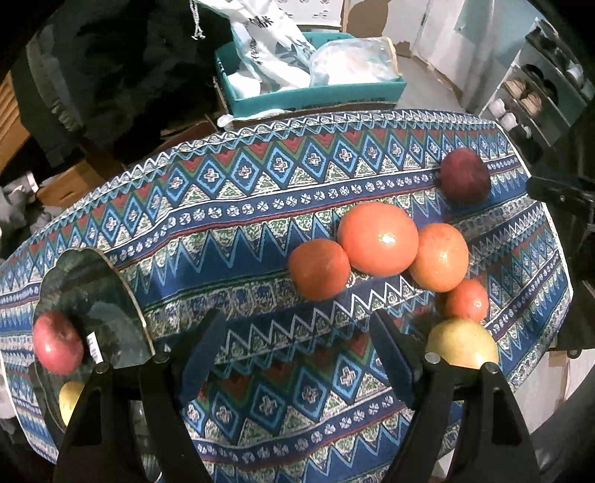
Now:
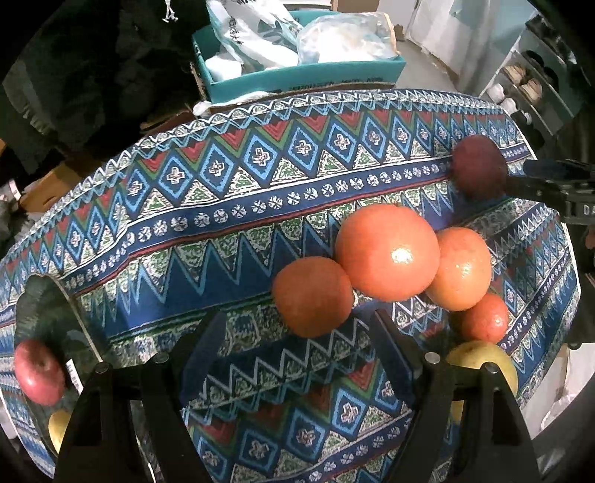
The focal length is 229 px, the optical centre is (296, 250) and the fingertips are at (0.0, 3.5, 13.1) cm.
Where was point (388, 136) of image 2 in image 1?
[384, 151]
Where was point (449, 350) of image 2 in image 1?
[433, 326]
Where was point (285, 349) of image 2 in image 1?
[295, 315]
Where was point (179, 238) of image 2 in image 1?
[214, 224]
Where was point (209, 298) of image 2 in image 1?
[237, 271]
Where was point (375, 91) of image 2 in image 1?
[375, 112]
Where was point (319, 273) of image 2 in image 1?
[324, 254]
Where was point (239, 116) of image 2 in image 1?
[263, 131]
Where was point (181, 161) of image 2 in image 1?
[215, 164]
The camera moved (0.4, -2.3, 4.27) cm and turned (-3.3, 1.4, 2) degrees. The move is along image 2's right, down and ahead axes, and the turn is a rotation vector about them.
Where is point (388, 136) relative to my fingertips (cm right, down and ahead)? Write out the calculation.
Same point in image 1: (384, 151)
Lens distortion: too large to triangulate
Depth ≈ 19.1 cm
Right of the camera ≈ 9.1 cm
Down from the camera ≈ -11.2 cm
From the fingertips = (right, down, depth) - fingertips = (9.1, -11.2, 19.1) - (0.0, 3.5, 13.1) = (9.1, -14.7, 6.0) cm
Between the fingers? no
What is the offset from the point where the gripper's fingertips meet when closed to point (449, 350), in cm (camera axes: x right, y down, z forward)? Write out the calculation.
Same point in image 1: (433, 326)
Lens distortion: too large to triangulate
Depth ≈ 15.2 cm
Right of the camera ≈ 13.3 cm
Down from the camera ≈ 8.7 cm
From the fingertips = (right, down, depth) - fingertips = (13.3, 8.7, 15.2) - (0.0, 3.5, 13.1) = (13.3, 5.2, 2.1) cm
Between the fingers? no
